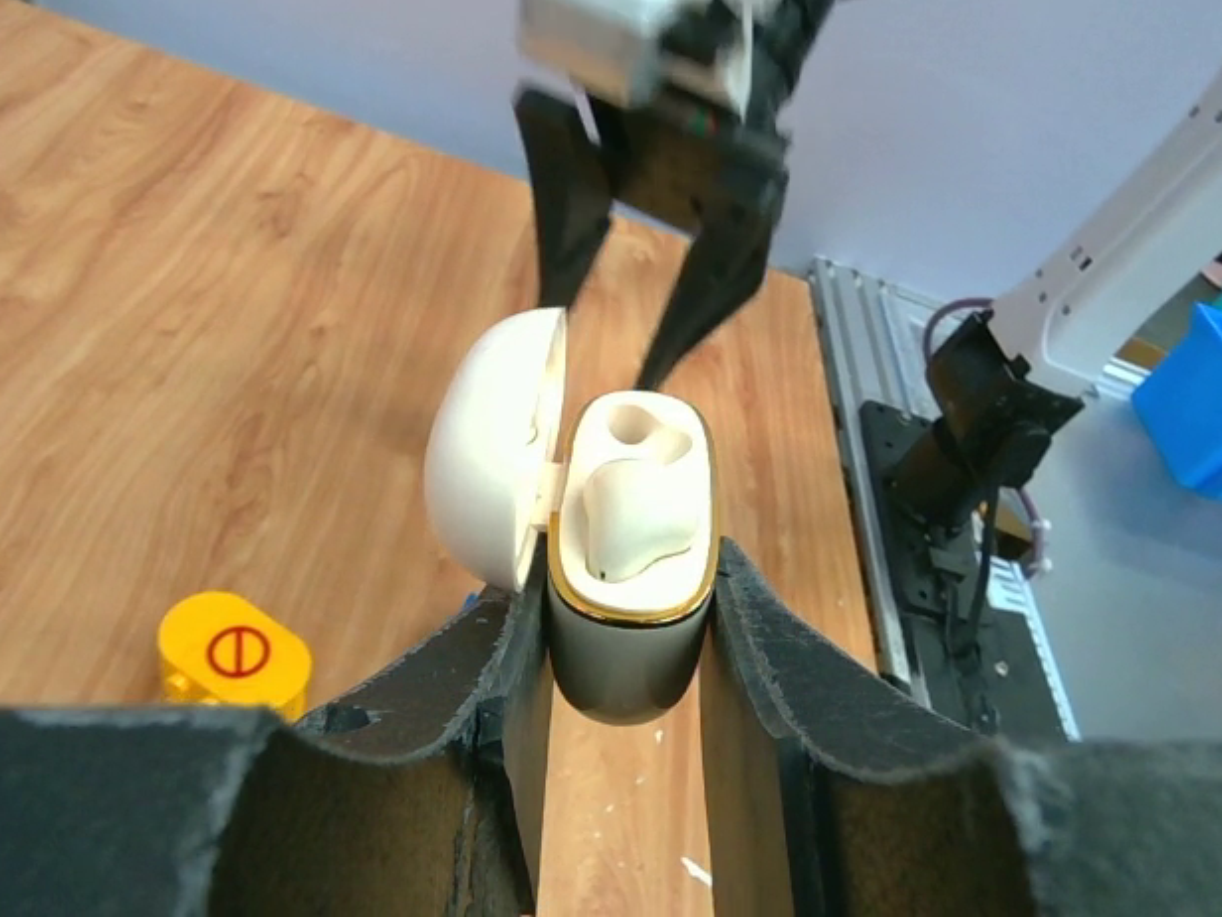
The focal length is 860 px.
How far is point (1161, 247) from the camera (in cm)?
45.0
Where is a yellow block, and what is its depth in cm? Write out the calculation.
Location: (237, 659)
Opposite edges: (159, 641), (310, 664)
Span in the image = √((310 - 159)² + (664 - 641)²) = 153 px
Actual span ≈ 5.8 cm
Distance = focal length × actual span / span in the image = 860 × 5.8 / 153 = 32.6 cm
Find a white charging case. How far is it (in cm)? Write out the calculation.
Location: (615, 499)
Opposite edges: (468, 353), (702, 642)
Span in the image = √((702 - 468)² + (642 - 353)²) = 372 px
Actual span ≈ 4.9 cm
Distance = focal length × actual span / span in the image = 860 × 4.9 / 372 = 11.3 cm
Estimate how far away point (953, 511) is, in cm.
59.2
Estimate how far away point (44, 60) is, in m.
0.611
